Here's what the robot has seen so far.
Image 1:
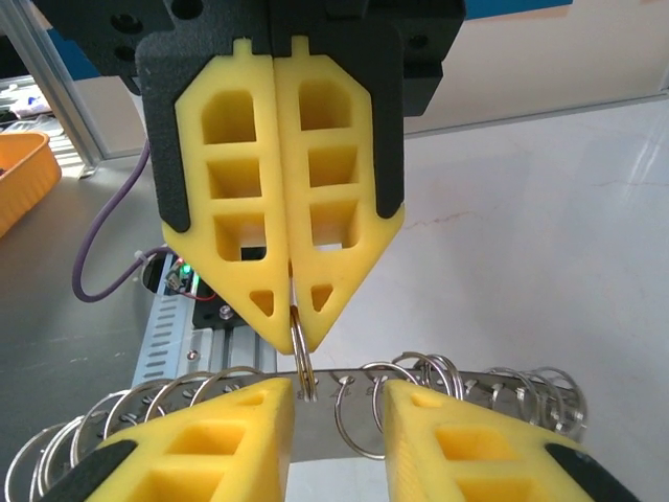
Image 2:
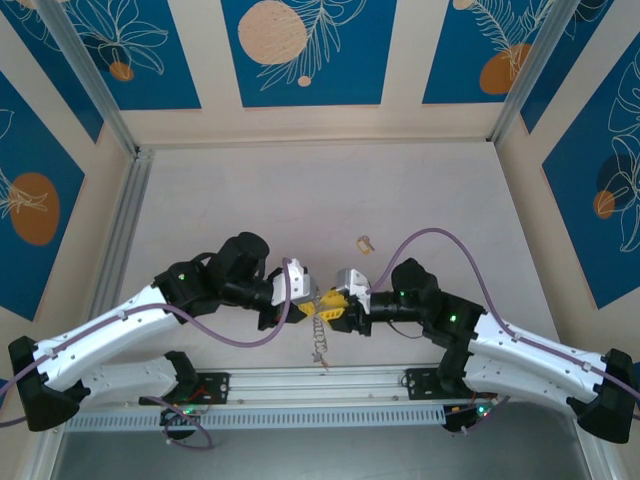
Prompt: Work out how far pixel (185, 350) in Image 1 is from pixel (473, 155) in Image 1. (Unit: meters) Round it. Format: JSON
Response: {"estimate_m": 0.45}

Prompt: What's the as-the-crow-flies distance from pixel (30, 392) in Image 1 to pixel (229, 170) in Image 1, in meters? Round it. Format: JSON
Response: {"estimate_m": 0.40}

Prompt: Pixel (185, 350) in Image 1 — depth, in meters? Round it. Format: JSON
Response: {"estimate_m": 0.38}

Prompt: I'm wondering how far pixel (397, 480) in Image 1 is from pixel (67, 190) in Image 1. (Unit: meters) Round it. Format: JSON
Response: {"estimate_m": 0.69}

